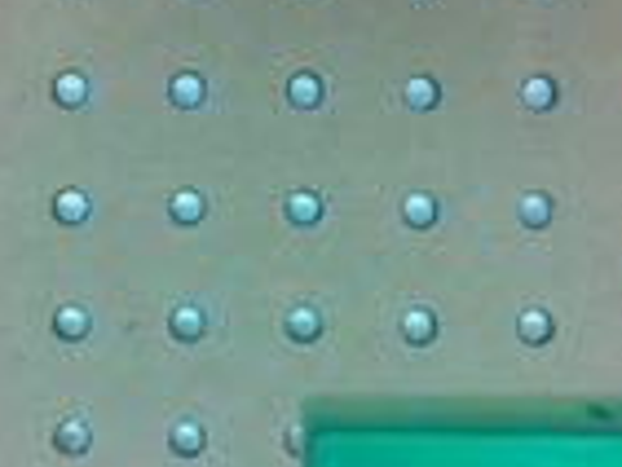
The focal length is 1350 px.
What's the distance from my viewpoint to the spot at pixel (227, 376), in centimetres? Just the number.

29.3

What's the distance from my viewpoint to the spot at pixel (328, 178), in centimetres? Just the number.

29.3

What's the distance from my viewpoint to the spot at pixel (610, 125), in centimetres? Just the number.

29.4

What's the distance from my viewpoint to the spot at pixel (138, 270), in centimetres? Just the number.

29.2

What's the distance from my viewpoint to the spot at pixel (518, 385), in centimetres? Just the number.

29.5

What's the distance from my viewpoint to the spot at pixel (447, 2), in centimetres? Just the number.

29.3

